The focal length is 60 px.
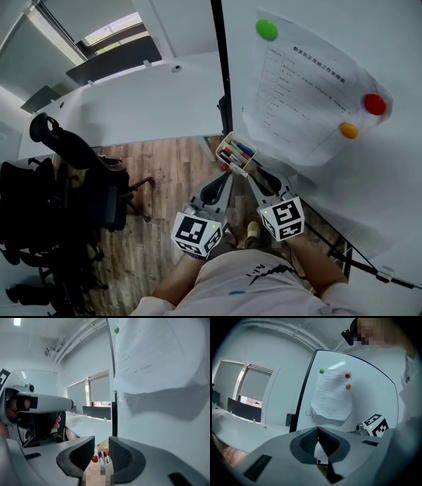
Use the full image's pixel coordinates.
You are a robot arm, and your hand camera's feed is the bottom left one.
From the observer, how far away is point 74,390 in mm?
2027

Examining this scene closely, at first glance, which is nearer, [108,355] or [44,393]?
[108,355]

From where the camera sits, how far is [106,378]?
1.348 metres

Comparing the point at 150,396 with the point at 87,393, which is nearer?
the point at 150,396

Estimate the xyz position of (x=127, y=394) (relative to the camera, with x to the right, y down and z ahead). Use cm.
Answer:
(6.8, -2.3, 18.3)

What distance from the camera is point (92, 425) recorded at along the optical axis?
920 mm

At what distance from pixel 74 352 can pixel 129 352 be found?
2.511 meters

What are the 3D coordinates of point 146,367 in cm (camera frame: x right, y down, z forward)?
(6.7, -5.6, 8.7)

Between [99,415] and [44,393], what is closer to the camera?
[99,415]

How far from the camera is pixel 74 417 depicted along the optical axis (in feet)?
4.721

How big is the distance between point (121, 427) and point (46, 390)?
2.669 metres

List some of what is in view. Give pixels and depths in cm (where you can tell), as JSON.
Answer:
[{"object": "markers", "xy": [101, 457], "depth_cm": 21.9}, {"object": "small white holder", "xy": [110, 467]}]

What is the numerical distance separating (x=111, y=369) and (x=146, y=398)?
3.727 feet

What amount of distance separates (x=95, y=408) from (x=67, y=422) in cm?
62.6

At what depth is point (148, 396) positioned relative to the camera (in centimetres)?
11.0

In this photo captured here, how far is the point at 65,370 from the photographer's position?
6.946ft

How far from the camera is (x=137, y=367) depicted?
10.6cm

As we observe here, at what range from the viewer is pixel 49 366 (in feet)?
5.601
